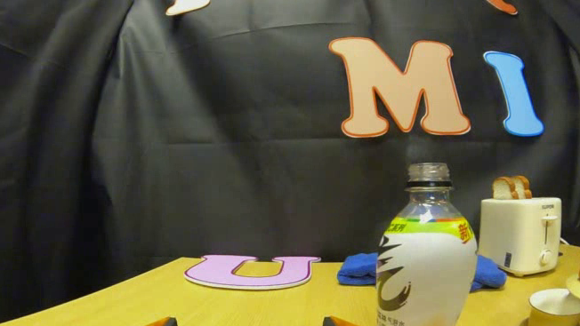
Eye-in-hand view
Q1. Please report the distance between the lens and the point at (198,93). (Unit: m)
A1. 0.840

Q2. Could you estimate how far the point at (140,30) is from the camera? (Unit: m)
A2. 0.869

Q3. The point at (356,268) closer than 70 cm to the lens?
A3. yes

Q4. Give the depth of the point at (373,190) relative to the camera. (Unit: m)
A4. 0.733

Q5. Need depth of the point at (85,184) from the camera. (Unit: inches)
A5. 26.9

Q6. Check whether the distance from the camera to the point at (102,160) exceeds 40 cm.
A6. yes

